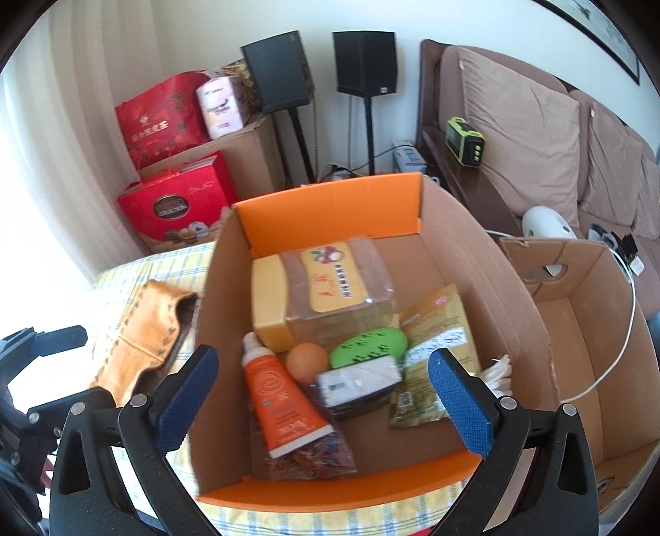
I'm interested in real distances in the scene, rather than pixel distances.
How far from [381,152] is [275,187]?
1.619 ft

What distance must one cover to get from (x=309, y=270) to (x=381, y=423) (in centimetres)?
15.5

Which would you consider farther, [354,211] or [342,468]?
[354,211]

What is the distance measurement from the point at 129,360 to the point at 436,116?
106.0 centimetres

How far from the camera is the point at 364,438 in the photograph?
0.185m

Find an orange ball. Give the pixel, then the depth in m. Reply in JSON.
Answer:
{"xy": [307, 361], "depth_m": 0.209}

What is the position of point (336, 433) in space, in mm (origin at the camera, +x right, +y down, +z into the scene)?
(10, 124, 169)

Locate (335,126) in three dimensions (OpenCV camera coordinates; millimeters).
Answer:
(44, -541, 820)

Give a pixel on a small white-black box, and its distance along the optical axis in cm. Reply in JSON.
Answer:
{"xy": [359, 384], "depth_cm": 15.1}

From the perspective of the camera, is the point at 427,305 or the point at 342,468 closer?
the point at 342,468

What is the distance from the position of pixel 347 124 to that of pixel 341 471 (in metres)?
0.964

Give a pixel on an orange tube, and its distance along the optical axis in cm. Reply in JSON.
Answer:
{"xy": [276, 404], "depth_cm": 18.2}

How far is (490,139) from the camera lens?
521 millimetres

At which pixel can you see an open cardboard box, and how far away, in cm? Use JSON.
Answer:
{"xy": [487, 289], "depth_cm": 20.5}

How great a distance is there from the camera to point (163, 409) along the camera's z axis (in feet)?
0.197

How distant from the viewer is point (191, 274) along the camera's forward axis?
34.8 cm

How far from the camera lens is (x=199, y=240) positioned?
2.109 ft

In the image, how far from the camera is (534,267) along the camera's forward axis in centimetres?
25.6

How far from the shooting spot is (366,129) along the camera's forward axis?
76.1cm

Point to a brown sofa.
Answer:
[536, 136]

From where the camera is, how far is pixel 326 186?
11.11 inches

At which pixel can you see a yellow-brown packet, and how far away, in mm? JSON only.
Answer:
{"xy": [440, 354], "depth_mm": 97}
